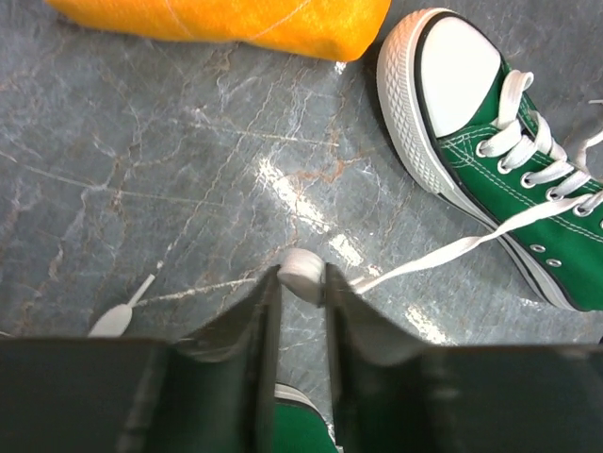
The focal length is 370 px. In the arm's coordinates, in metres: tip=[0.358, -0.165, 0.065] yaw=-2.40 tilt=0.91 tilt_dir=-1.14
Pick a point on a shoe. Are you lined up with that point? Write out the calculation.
Shoe: pixel (472, 139)
Spot straight below the gripper: (302, 274)
Gap right in the picture: about 0.104 m
Gap up in the picture: about 0.065 m
Picture right, in the arm's axes = (cos(yaw), sin(yaw)) = (cos(-2.40), sin(-2.40)) = (-0.737, -0.675)
Picture up, in the arm's axes = (-sin(yaw), cos(yaw)) = (0.675, -0.737)
Move = gap right * picture right + gap up * picture up = 0.104 * (-0.737, -0.675) + 0.065 * (0.675, -0.737) = (-0.033, -0.118) m
Target = tip + move = (0.358, -0.165) + (-0.033, -0.118) = (0.325, -0.283) m
Length of the move = sqrt((-0.033)^2 + (-0.118)^2) = 0.123 m
Lined up (within 0.02 m)? 0.123 >= 0.02, so no
